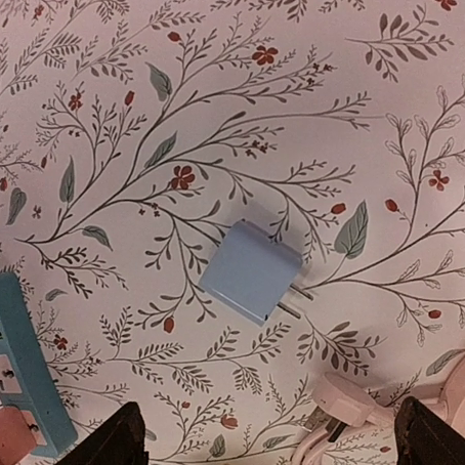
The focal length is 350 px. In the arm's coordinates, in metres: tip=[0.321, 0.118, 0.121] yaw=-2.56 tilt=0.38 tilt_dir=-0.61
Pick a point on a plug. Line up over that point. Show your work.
Plug: at (251, 269)
Going straight down, the gripper lands at: (296, 315)
Error right in the image ~ -0.021 m
Error up in the image ~ 0.032 m
Image right, in the arm's axes = (cos(yaw), sin(yaw)) = (cos(-2.56), sin(-2.56)) = (-0.836, -0.549)
Image up, in the arm's axes = (-sin(yaw), cos(yaw)) = (0.549, -0.836)
Move = error right * image right + error up * image up = -0.021 * (-0.836, -0.549) + 0.032 * (0.549, -0.836) = (0.035, -0.015) m
Target = tip + move = (0.321, 0.118) + (0.035, -0.015) = (0.356, 0.103) m
Length of the move = sqrt(0.035**2 + (-0.015)**2) = 0.038 m
Lined up before the move (within 0.02 m)? 0.038 >= 0.02, so no
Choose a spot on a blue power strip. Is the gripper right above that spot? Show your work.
Blue power strip: at (10, 348)
Going straight down, the gripper lands at: (296, 315)
Error right in the image ~ -0.211 m
Error up in the image ~ -0.033 m
Image right, in the arm's axes = (cos(yaw), sin(yaw)) = (cos(-2.56), sin(-2.56)) = (-0.836, -0.549)
Image up, in the arm's axes = (-sin(yaw), cos(yaw)) = (0.549, -0.836)
Move = error right * image right + error up * image up = -0.211 * (-0.836, -0.549) + (-0.033) * (0.549, -0.836) = (0.158, 0.143) m
Target = tip + move = (0.321, 0.118) + (0.158, 0.143) = (0.479, 0.261) m
Length of the move = sqrt(0.158**2 + 0.143**2) = 0.213 m
Lined up (within 0.02 m)? 0.213 >= 0.02, so no
